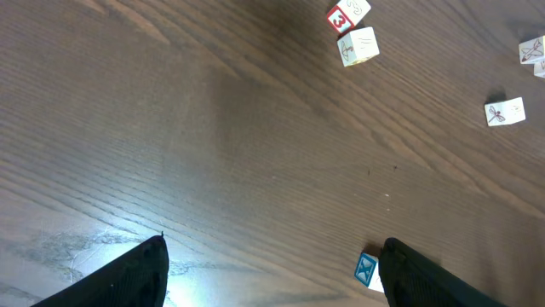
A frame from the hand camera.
**left or right to line up w/ the pale block at (504, 112)?**
right

**Along the viewing direction, how far away is the pale block at (504, 112) (cm)? Just the number.**
35.1

